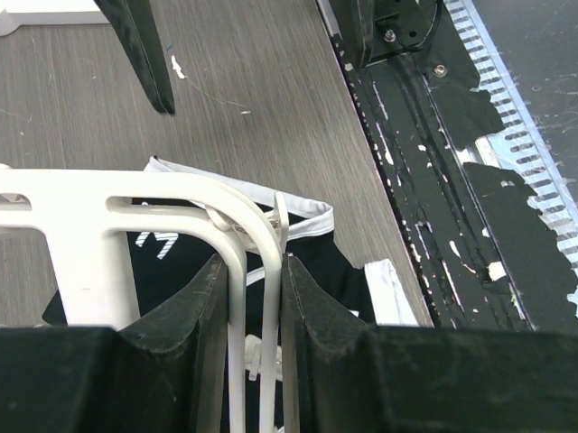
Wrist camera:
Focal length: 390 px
Q: Depth to the spot at pixel column 141, row 46, please. (in centimetres) No need to be exact. Leave out the unit.
A: 12
Q: Depth to the spot at pixel column 77, row 225, please. (in centimetres) No need to be exact. Leave out the unit.
A: 12
Q: Depth to the spot at pixel column 518, row 148, please. (in centimetres) No need to be exact. Leave out the unit.
A: 33
